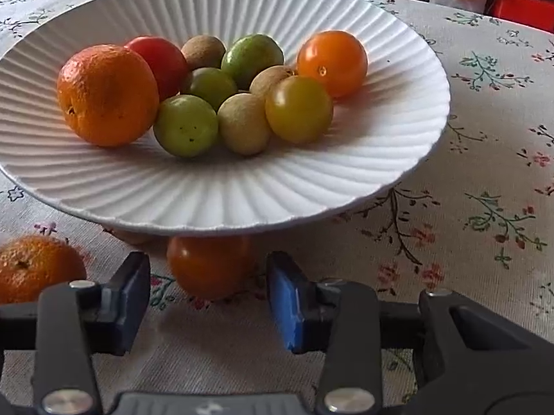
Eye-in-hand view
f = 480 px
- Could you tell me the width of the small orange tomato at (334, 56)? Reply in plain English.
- A gripper closing on the small orange tomato at (334, 56) needs an opening of about 3.1 centimetres.
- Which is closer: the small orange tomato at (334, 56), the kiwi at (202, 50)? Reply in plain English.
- The nearer to the camera, of the small orange tomato at (334, 56) and the kiwi at (202, 50), is the small orange tomato.
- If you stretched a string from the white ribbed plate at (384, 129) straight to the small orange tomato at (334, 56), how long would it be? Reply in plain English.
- Measured point to point, the white ribbed plate at (384, 129) and the small orange tomato at (334, 56) are 4.0 centimetres apart.
